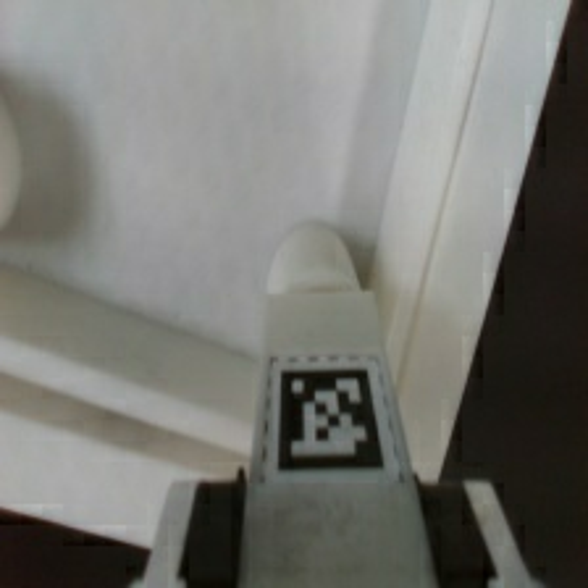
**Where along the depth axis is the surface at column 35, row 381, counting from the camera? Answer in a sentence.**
I'd estimate 0.122 m.

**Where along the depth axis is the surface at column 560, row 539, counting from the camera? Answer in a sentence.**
I'd estimate 0.192 m.

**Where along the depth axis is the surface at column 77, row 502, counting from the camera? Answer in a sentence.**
I'd estimate 0.131 m.

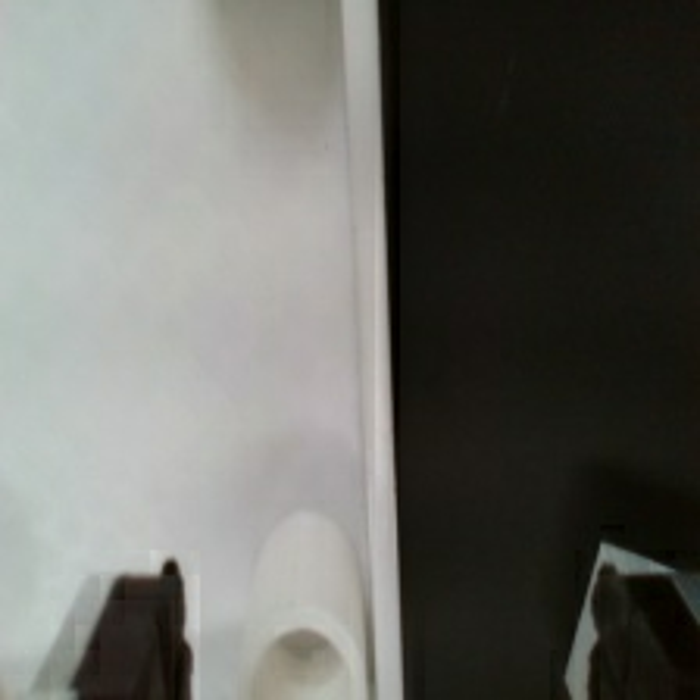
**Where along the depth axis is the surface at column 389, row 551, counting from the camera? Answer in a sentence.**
I'd estimate 0.111 m.

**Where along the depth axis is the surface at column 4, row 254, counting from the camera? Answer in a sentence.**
I'd estimate 0.119 m.

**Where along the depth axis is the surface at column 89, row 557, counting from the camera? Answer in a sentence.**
I'd estimate 0.139 m.

